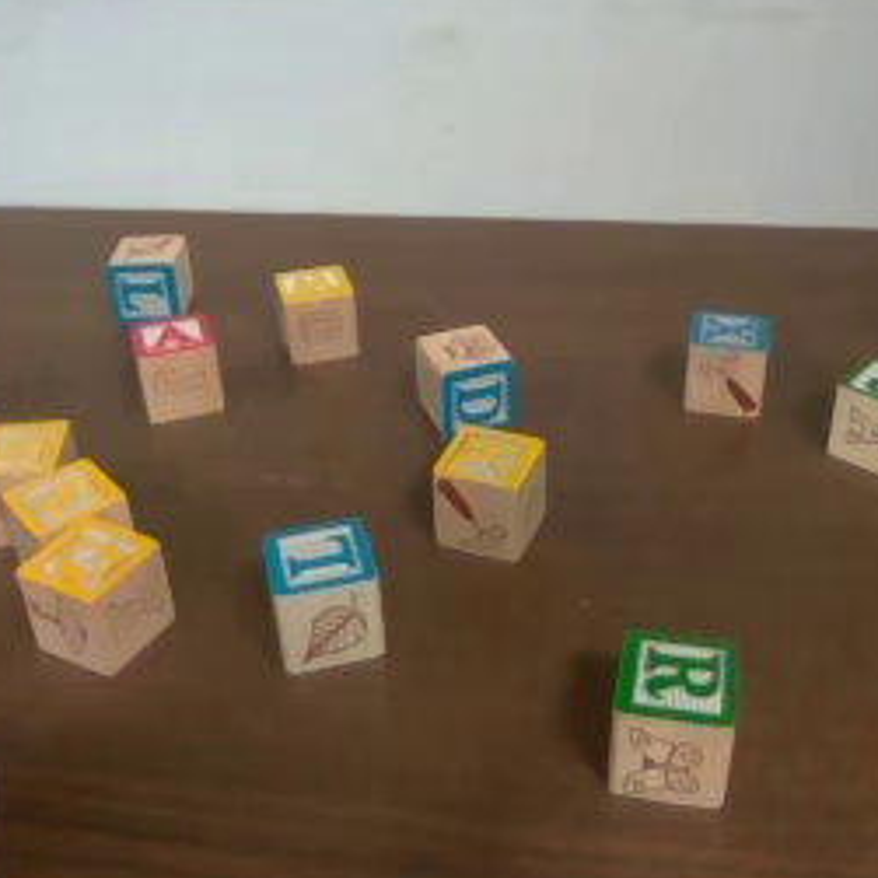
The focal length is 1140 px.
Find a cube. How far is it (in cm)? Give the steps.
Position in the image: (320, 561)
Edges: (314, 527), (339, 665)
Size in pixels = √((339 - 314)² + (665 - 527)²) = 140 px
Real size ≈ 4.2 cm
Distance from the camera = focal length × real size / size in pixels = 1140 × 4.2 / 140 = 34.2 cm
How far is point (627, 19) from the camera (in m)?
0.587
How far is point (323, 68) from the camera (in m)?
0.610
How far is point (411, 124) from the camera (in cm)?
62.2
